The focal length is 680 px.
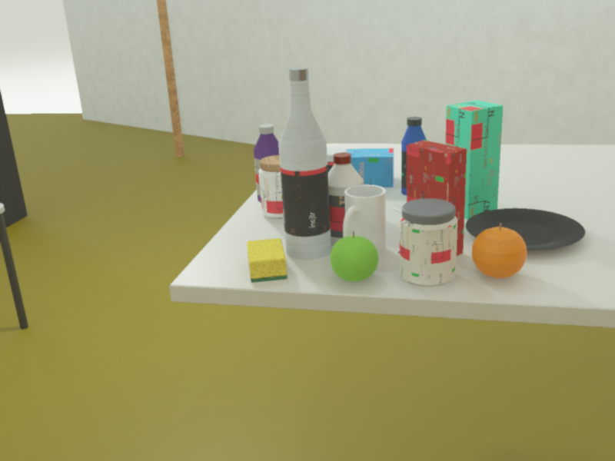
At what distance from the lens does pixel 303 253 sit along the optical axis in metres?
1.103

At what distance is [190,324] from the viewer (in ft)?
7.803

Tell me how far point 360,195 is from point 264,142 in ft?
0.989

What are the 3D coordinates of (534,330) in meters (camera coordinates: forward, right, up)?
(2.223, 0.743, -0.328)

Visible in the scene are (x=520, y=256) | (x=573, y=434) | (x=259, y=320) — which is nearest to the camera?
(x=520, y=256)

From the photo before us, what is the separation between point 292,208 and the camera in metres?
1.080

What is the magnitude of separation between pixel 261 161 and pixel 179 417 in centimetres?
93.3

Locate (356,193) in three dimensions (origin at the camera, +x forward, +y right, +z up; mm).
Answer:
(1118, 80, 61)

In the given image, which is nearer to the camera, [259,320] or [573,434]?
[573,434]

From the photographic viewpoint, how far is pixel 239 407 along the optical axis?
191.5 centimetres

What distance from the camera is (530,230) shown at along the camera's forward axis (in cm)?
116.5

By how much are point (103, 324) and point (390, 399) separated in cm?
108.7

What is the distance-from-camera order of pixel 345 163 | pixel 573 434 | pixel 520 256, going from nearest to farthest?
pixel 520 256 → pixel 345 163 → pixel 573 434

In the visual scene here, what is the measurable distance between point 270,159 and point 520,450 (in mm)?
996

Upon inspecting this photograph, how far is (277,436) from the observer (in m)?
1.791

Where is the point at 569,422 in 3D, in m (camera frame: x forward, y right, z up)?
(1.780, 0.686, -0.505)

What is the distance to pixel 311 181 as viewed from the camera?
105.9 centimetres

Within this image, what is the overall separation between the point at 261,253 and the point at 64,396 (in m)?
1.244

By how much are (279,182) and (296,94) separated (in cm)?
25.6

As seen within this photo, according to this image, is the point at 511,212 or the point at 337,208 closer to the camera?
the point at 337,208

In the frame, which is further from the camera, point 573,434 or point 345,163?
point 573,434

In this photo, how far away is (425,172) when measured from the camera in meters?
1.058

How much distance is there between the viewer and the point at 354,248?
98.7cm
